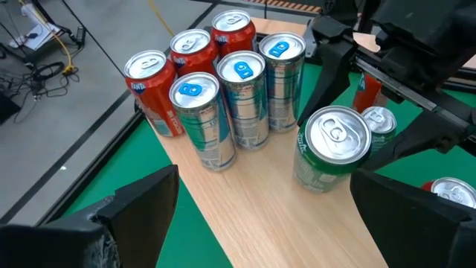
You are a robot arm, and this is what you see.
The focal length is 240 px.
Given the silver-topped can at (195, 93) and the green soda can at (379, 117), the farther one from the lens is the green soda can.
The silver-topped can at (195, 93) is approximately 48 millimetres in width.
From the viewpoint of this photo, the red can at (149, 70) is 294 millimetres away.
